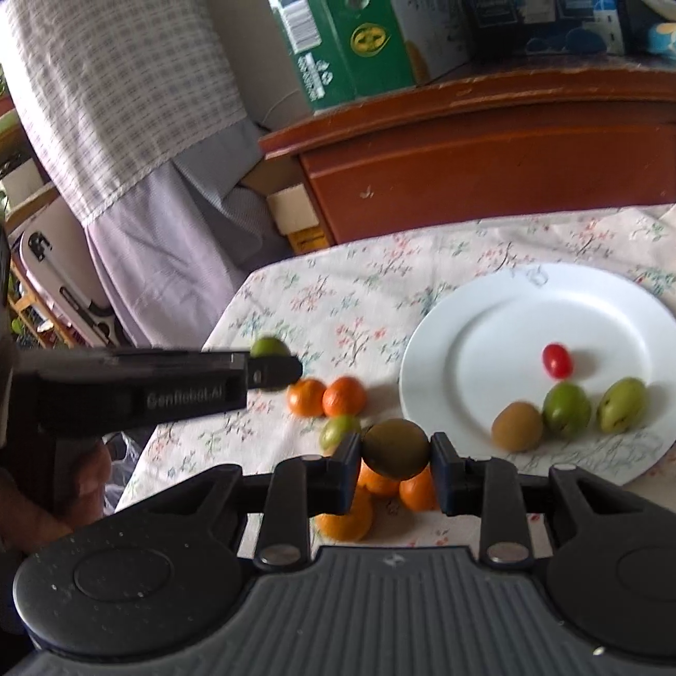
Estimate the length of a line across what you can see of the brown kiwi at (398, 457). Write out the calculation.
Physical size ~ 2.3 cm
Edge pixels: (385, 420), (407, 480)
Size in pixels = sqrt((407 - 385)**2 + (480 - 420)**2) = 64 px
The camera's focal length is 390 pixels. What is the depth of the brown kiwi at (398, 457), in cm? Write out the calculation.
Distance = focal length * physical size / size in pixels = 390 * 2.3 / 64 = 14.0 cm
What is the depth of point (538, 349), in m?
0.26
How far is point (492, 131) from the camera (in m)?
0.31
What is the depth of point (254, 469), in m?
0.27
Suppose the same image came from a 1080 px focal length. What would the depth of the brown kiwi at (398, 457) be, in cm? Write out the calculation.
Distance = focal length * physical size / size in pixels = 1080 * 2.3 / 64 = 38.8 cm
